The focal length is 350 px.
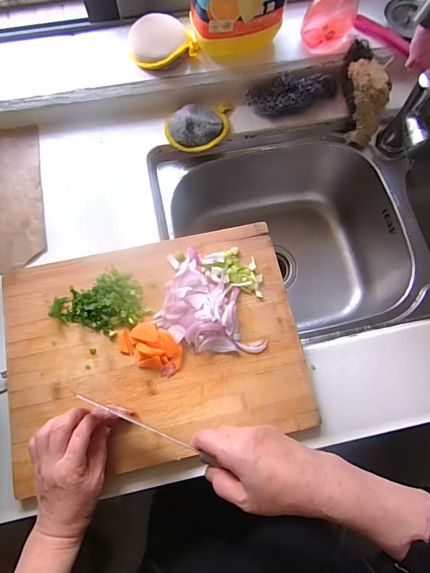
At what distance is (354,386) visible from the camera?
509 mm

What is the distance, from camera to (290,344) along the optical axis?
490 millimetres

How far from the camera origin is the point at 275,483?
0.983ft

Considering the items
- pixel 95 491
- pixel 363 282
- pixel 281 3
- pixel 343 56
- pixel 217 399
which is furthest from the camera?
pixel 363 282

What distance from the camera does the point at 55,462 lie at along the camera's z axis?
37.8 cm

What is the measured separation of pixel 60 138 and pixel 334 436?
63.7 cm

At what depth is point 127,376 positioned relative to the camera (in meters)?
0.478

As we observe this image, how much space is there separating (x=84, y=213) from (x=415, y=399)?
1.877 ft

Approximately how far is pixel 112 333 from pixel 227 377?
0.169 meters

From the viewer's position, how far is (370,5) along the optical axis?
0.654 m

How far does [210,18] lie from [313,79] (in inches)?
7.72

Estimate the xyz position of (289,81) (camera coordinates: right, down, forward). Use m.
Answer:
(0.126, -0.349, 0.600)

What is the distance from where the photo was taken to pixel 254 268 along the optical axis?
51.5 cm

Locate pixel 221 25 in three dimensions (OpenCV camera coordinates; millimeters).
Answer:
(10, -393, 530)

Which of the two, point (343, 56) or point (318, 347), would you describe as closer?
point (318, 347)

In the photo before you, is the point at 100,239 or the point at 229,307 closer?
the point at 229,307

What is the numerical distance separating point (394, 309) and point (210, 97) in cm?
46.8

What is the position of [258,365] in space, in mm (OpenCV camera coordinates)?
(59, 109, 482)

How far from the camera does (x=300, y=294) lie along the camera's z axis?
2.500 ft

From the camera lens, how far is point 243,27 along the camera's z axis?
539mm

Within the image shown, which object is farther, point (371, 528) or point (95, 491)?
point (95, 491)

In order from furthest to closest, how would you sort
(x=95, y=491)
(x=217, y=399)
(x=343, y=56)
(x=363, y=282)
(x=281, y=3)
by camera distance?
(x=363, y=282)
(x=343, y=56)
(x=281, y=3)
(x=217, y=399)
(x=95, y=491)

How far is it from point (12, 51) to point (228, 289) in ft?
1.710
